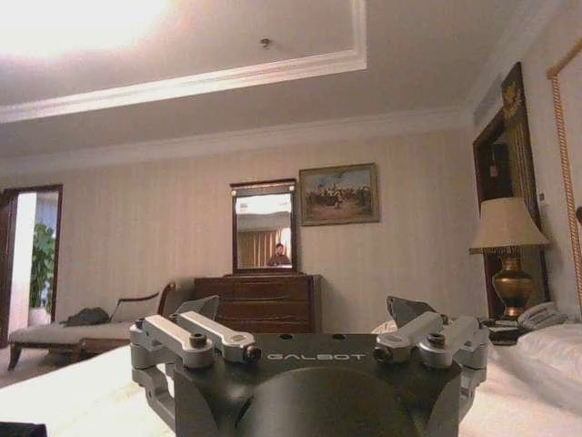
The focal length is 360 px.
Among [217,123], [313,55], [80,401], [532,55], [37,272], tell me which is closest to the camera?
[80,401]

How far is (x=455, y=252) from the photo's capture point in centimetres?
325.8

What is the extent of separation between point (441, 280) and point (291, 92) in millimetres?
2167

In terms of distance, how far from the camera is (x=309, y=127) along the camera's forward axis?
372.4 centimetres

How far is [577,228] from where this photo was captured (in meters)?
1.73

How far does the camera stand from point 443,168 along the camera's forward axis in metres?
3.38

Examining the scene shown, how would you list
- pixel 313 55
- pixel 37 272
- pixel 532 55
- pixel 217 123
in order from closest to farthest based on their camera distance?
1. pixel 532 55
2. pixel 313 55
3. pixel 217 123
4. pixel 37 272

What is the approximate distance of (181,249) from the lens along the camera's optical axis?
12.725ft

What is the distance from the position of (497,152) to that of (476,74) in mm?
712

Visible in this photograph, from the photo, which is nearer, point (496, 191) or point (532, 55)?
point (532, 55)

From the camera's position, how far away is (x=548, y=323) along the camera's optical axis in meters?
1.62

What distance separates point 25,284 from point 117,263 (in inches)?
66.16

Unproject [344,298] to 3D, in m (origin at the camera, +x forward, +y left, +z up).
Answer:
(3.440, -0.553, -0.752)

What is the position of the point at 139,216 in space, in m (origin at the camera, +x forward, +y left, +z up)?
(4.037, 1.677, 0.047)

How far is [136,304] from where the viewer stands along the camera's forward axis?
3.85 meters

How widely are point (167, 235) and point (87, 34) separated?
210.0 centimetres

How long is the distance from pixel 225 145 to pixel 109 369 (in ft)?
10.07

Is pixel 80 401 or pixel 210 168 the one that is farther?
pixel 210 168

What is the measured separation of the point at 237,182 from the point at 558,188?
2785mm

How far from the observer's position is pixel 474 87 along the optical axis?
119.35 inches

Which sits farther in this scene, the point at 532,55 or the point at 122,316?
the point at 122,316

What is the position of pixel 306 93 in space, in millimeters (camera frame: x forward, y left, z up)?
(3090, -165, 1105)

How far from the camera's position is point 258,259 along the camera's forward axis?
3642 mm
